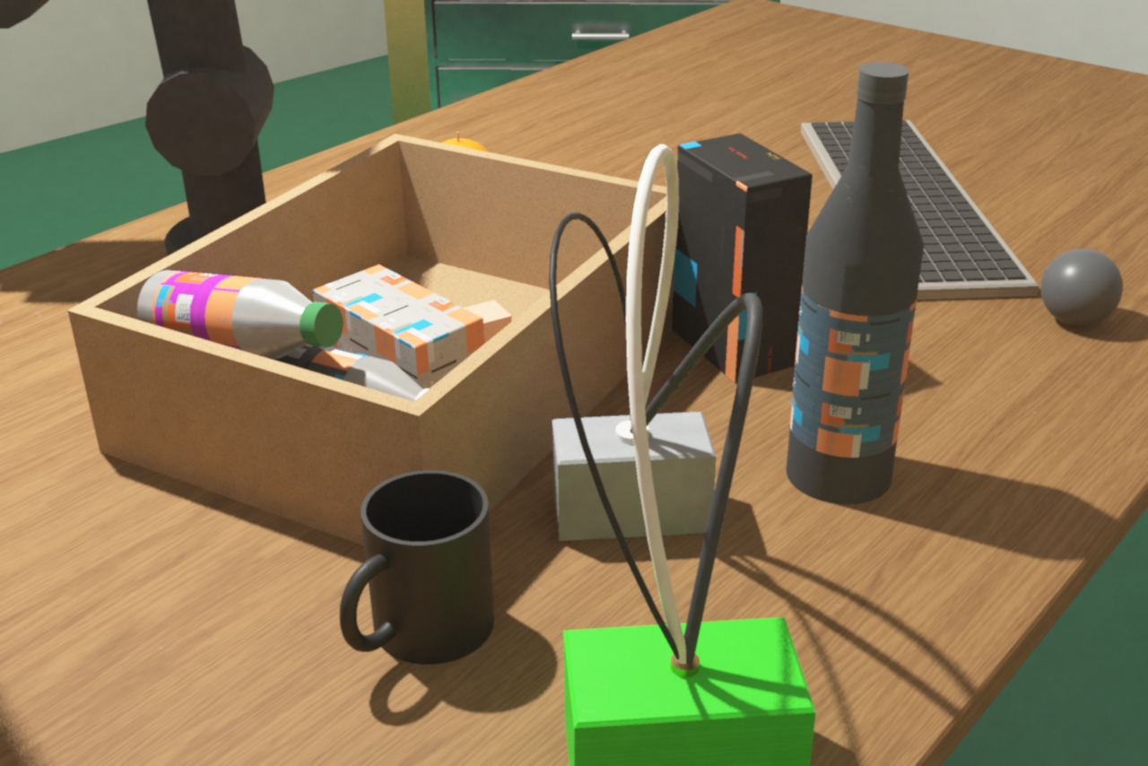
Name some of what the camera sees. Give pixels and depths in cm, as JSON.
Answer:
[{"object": "box", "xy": [740, 248], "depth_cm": 102.8}, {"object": "mug", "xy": [423, 578], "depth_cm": 77.2}]

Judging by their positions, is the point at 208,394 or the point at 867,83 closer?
the point at 867,83

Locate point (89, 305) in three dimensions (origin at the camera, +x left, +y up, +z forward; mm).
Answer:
(346, 55, 954)

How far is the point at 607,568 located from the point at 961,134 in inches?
36.01

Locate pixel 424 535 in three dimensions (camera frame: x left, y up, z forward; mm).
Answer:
(94, -96, 845)

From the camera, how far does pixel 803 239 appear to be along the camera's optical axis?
3.438 ft

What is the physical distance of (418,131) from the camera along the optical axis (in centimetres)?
159.7

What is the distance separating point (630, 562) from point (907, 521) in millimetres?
332

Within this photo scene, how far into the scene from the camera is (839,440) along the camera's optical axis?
3.008ft

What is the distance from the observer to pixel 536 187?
118.2 cm

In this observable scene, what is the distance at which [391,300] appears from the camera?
3.409 feet

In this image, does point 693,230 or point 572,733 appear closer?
point 572,733

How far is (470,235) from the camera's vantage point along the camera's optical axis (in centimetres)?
124.4

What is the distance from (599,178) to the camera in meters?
1.15

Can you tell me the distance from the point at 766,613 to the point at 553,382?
242 millimetres

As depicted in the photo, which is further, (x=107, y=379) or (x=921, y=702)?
(x=107, y=379)

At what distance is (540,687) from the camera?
0.79 m

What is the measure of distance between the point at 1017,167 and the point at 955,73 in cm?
33.0
